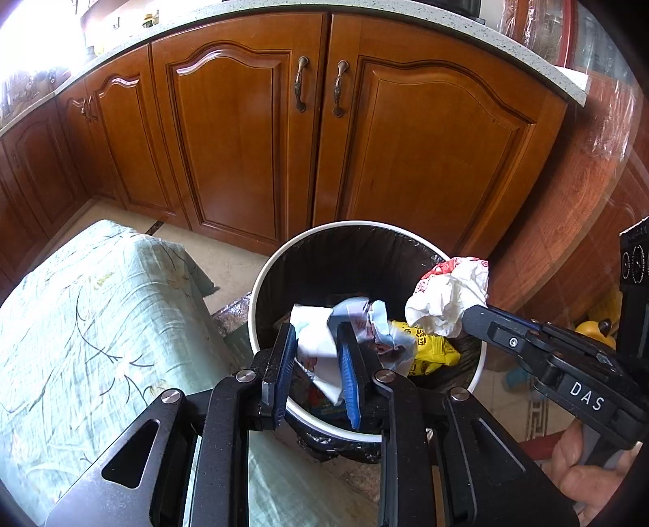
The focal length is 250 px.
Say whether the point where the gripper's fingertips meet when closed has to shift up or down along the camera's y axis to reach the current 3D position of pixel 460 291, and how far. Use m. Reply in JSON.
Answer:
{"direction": "up", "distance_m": 0.019}

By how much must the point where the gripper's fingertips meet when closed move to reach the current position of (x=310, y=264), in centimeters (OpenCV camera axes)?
(-0.2, -3.7, 12.1)

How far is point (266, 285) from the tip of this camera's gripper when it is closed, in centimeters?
8.4

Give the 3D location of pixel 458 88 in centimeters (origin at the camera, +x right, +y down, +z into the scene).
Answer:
(24.3, -29.5, 28.4)

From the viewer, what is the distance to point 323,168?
505 mm

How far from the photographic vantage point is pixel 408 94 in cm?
33.0

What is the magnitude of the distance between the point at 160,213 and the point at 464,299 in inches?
40.14

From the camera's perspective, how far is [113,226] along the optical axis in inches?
13.77

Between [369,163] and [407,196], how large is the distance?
106 mm

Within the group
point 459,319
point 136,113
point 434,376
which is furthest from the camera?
point 136,113

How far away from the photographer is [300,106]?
1.313ft

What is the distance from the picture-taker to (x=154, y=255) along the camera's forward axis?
0.26 metres

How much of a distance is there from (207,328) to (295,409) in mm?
157

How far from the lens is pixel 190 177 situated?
650 millimetres

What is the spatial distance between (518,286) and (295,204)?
1.897ft

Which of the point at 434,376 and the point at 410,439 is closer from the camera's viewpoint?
the point at 410,439

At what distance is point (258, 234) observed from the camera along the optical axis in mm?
740

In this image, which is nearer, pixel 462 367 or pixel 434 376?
pixel 462 367

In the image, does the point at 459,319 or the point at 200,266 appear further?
the point at 200,266

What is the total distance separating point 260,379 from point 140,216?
47.37 inches

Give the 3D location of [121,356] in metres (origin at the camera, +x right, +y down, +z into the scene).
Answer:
(-0.169, 0.079, 0.163)

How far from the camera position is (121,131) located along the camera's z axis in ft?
1.87

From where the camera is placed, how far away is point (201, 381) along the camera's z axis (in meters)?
0.17

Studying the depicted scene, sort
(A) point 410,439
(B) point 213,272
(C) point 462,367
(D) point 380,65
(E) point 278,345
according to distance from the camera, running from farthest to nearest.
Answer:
(B) point 213,272
(D) point 380,65
(C) point 462,367
(E) point 278,345
(A) point 410,439

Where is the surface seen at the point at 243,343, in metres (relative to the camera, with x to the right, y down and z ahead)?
(-0.117, 0.130, 0.399)

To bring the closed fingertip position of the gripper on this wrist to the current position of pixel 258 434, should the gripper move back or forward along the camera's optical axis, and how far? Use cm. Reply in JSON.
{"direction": "forward", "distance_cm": 2.8}

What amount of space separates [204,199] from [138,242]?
0.49m
